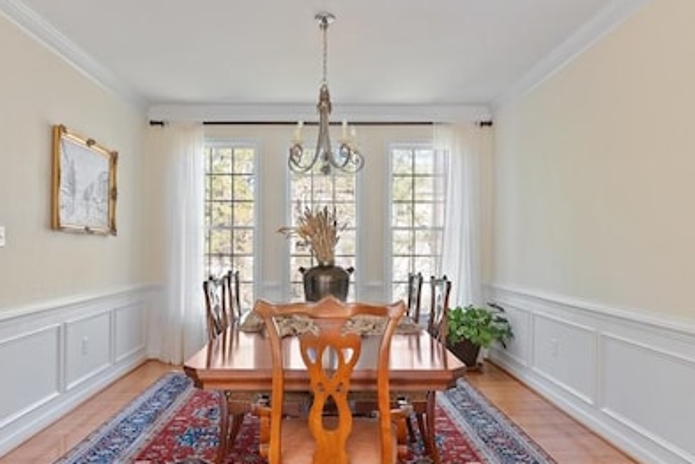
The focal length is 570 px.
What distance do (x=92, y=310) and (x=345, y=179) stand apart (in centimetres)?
282

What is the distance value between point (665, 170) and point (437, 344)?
1.53m

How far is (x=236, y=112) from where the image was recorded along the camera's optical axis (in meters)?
5.94

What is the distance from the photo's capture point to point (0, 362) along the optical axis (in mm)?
3203

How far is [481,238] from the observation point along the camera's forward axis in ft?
19.8

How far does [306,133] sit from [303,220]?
8.78ft

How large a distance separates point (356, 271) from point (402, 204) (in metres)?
0.86

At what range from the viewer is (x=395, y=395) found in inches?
92.9

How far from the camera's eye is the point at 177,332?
18.8 feet

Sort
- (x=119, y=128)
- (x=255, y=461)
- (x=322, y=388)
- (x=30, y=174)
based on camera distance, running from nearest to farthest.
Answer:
1. (x=322, y=388)
2. (x=255, y=461)
3. (x=30, y=174)
4. (x=119, y=128)

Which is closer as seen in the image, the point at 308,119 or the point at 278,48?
the point at 278,48

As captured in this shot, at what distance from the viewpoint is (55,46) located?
397 cm

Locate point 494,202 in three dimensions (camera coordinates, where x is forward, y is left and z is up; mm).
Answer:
(6031, -1519, 295)

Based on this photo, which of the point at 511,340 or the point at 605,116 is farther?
the point at 511,340

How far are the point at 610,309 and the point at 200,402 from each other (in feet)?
9.72

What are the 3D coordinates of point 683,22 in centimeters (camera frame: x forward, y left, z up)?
(295, -166, 103)

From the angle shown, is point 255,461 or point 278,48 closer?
point 255,461

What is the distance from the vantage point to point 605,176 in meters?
3.73

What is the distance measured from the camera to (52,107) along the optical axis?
3.97m

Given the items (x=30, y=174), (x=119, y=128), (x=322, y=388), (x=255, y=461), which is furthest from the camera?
(x=119, y=128)

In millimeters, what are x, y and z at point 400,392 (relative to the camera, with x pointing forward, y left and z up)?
(2271, -211, -643)

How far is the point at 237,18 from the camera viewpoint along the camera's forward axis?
12.0 ft

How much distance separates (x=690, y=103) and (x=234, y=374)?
2518 millimetres
